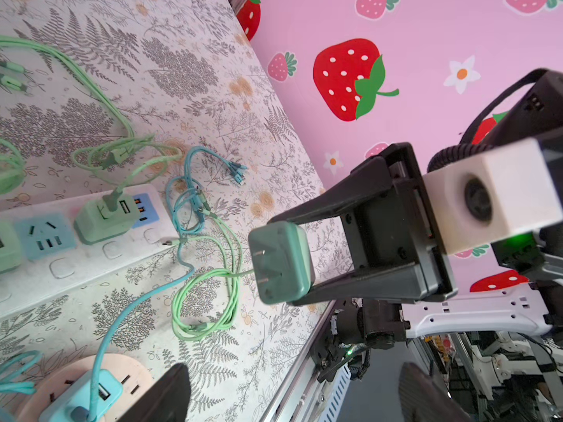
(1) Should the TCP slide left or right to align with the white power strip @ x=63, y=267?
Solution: Left.
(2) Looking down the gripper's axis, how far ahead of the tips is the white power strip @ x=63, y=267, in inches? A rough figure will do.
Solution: 5 inches.
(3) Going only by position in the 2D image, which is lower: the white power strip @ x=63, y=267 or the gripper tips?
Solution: The gripper tips.
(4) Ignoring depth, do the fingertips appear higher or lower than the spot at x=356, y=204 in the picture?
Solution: Lower.
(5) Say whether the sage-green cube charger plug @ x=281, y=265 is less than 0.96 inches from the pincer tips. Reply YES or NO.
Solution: NO.
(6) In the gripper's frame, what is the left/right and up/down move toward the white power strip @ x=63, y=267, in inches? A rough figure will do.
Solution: Left by 8 inches / down by 2 inches.
